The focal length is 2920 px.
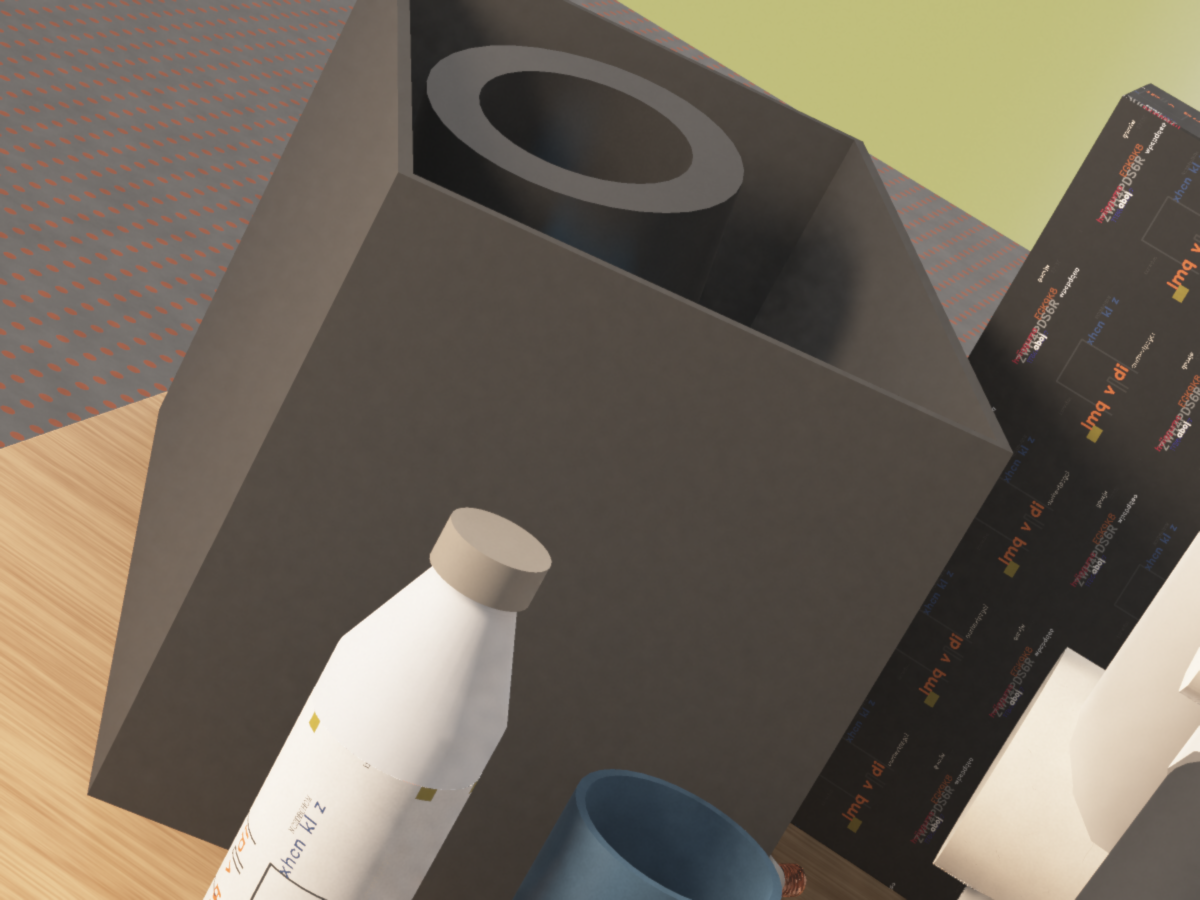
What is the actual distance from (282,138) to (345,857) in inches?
124.18

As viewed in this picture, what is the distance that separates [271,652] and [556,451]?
0.106 metres

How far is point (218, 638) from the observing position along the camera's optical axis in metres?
0.866

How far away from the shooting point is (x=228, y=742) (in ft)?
2.888

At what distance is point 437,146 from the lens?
96.4cm

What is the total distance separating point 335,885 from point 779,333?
1.275 feet

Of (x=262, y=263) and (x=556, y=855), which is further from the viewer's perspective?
(x=262, y=263)

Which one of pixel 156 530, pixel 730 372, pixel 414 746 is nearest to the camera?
pixel 414 746

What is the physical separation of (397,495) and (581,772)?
0.109m

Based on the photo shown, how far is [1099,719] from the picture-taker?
0.867 metres

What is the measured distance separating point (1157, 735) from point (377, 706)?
230 millimetres

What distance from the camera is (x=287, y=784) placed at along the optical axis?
0.793 meters

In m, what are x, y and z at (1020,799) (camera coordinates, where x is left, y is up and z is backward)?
(-0.128, -0.106, -0.885)

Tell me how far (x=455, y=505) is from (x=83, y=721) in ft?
0.509

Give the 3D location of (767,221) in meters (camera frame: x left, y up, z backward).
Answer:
(-0.065, 0.089, -1.138)

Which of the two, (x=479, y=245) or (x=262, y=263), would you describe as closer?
(x=479, y=245)

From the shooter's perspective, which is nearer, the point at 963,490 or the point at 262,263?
the point at 963,490

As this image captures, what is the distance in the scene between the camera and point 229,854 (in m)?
0.814

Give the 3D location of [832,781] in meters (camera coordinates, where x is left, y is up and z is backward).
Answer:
(-0.087, -0.124, -1.094)

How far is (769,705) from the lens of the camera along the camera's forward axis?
887 mm

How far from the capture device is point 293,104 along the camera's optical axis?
403.3cm

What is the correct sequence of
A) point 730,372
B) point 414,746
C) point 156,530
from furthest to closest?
point 156,530
point 730,372
point 414,746

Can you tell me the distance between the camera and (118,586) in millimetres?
1012
